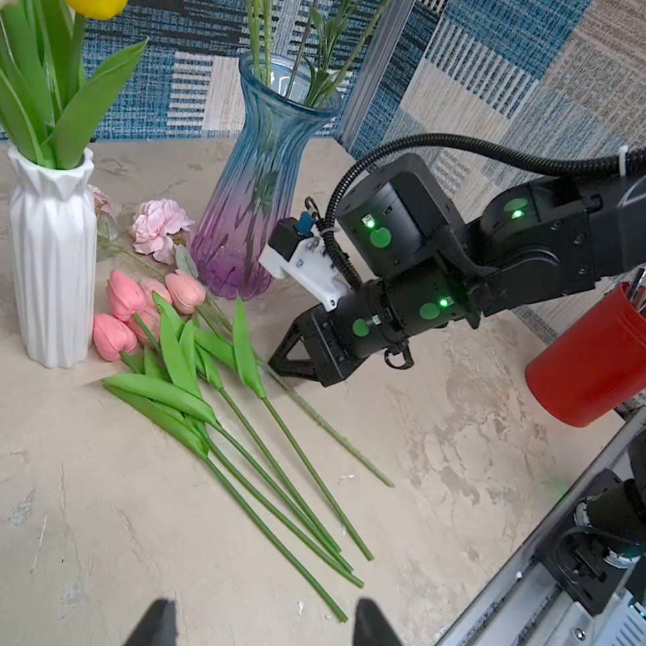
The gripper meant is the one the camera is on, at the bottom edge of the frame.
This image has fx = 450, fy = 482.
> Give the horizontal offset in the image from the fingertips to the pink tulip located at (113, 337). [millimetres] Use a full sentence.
Relative to the jaws, the side-to-side position of the pink tulip located at (113, 337) is 141 mm left.
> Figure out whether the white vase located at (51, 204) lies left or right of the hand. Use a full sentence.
Relative to the gripper, the white vase located at (51, 204) is on the left.
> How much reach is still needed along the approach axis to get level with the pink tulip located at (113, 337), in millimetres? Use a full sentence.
Looking down the gripper's axis, the fingertips are behind the pink tulip located at (113, 337) by 314 mm.
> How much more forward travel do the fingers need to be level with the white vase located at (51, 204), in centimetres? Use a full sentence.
Depth-wise, along the approach, the white vase located at (51, 204) lies in front of the fingers by 24.6 cm.
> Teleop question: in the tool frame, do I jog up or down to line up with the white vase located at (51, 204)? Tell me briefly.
The gripper should go up.
